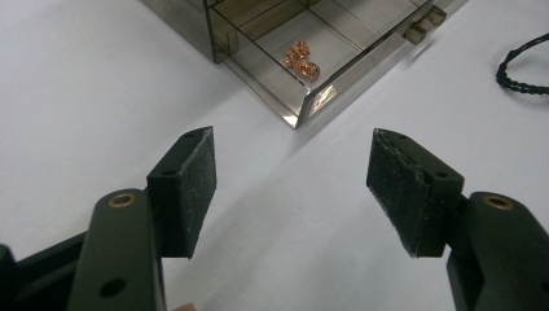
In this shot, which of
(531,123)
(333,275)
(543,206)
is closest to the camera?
(333,275)

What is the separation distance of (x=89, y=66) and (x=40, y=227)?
0.099 meters

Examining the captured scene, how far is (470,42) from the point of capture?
0.202 metres

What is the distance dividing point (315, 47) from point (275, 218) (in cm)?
12.1

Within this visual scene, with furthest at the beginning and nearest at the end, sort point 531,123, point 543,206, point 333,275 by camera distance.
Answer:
point 531,123 → point 543,206 → point 333,275

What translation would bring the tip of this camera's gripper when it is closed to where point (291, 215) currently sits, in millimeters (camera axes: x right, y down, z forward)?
(4, 34, 30)

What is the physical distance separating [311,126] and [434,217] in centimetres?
9.6

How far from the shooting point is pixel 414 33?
0.178 meters

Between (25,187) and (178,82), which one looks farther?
(178,82)

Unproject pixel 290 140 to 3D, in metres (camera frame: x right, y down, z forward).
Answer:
(0.009, -0.008, 0.157)

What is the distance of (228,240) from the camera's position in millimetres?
131

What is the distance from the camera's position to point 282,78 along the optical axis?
0.580 ft

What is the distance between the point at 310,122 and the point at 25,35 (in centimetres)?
19.4

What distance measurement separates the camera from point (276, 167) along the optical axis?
149 mm

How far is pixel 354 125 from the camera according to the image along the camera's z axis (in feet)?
0.538

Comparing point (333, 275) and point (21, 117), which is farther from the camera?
point (21, 117)

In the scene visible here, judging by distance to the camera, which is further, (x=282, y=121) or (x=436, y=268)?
(x=282, y=121)

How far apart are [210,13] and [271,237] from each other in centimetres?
11.8

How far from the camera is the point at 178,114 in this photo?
161 mm

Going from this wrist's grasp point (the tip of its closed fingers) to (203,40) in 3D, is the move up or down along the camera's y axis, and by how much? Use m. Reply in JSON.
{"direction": "up", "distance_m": 0.064}

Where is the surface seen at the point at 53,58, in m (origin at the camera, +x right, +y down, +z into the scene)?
(-0.139, -0.061, 0.175)

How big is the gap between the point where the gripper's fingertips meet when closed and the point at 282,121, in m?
0.057

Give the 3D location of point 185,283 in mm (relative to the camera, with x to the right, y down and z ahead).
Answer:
(-39, 55, 122)

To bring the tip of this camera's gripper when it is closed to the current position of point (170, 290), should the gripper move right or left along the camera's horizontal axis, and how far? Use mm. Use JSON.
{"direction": "left", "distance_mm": 49}

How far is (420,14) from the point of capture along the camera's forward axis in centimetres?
17.8

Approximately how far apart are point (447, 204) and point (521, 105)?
15.9 cm

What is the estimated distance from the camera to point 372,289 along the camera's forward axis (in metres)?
0.124
